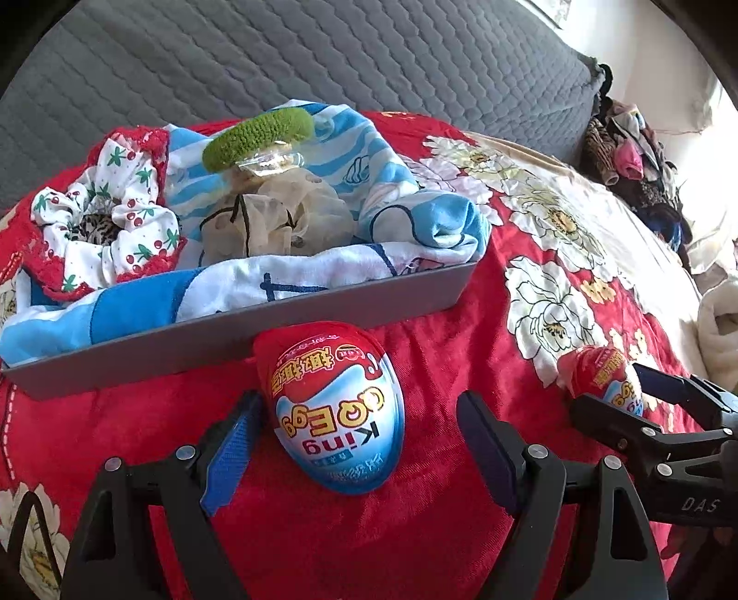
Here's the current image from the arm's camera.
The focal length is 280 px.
quick q: the point at column 191, row 209 farther from cam than the grey tray @ column 323, row 314? (Y/N)
Y

does the point at column 229, row 267 exceed 2 inches in distance from the camera
(Y/N)
Y

Find a red bedspread. Give the pixel, then the depth in inches.
column 461, row 351, 6 inches

Can you tell how far the point at column 292, row 406 is from the camera? Roughly is fine. Answer in a sentence.
In camera coordinates, the point at column 292, row 406 has a depth of 4 inches.

